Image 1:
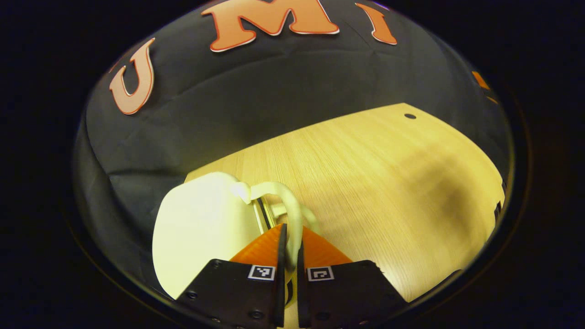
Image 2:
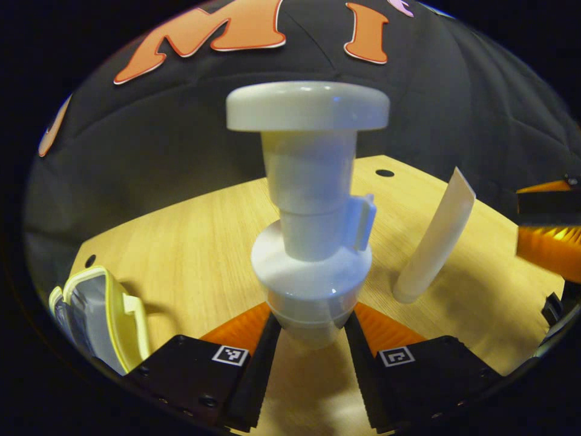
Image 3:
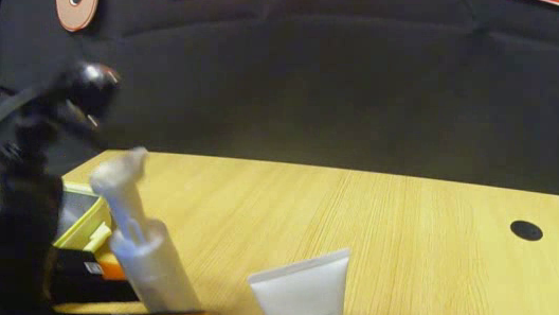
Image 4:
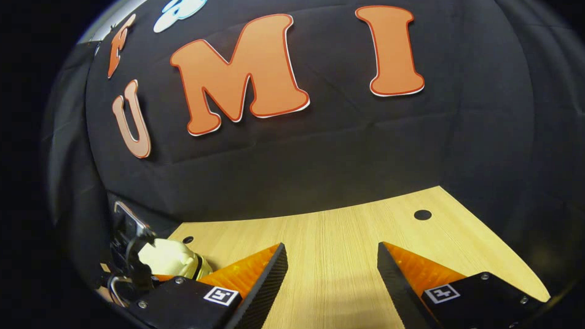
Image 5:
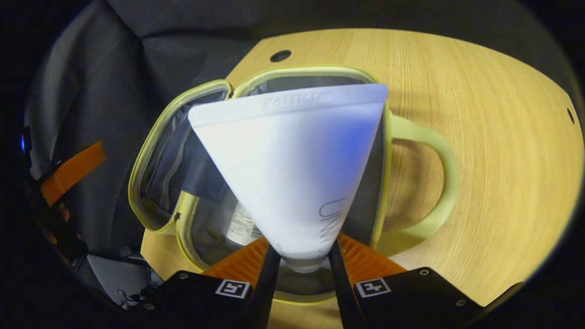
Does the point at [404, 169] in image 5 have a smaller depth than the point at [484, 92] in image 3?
Yes
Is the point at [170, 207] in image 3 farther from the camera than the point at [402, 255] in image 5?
Yes
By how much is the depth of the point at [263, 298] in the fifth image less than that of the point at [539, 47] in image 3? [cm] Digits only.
34.5
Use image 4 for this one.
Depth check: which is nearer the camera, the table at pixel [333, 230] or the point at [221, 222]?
table at pixel [333, 230]
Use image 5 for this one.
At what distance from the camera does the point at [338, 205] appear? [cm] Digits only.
8.4
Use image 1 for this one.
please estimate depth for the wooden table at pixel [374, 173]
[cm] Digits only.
30.9
